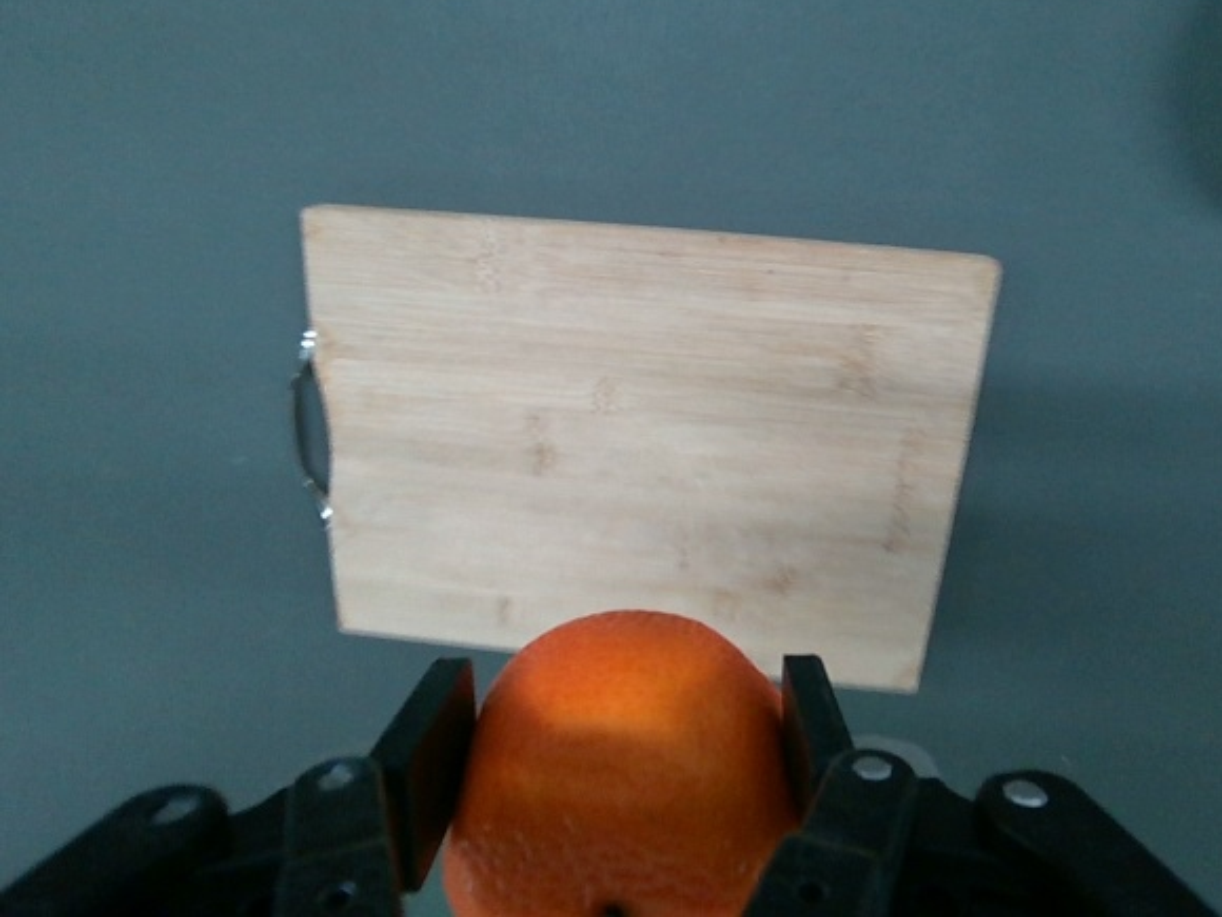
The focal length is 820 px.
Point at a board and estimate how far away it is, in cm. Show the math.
Position in the image: (708, 426)
Endpoints: (325, 410), (958, 474)
Apparent size = √((958 - 325)² + (474 - 410)²) = 636 px
Actual size ≈ 32.6 cm
Distance from the camera = focal length · actual size / apparent size = 820 · 32.6 / 636 = 42.0 cm
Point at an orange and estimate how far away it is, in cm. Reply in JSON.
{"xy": [628, 789], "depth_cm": 13.1}
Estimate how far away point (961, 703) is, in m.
0.465
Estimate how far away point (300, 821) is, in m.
0.104
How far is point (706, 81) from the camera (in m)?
0.368
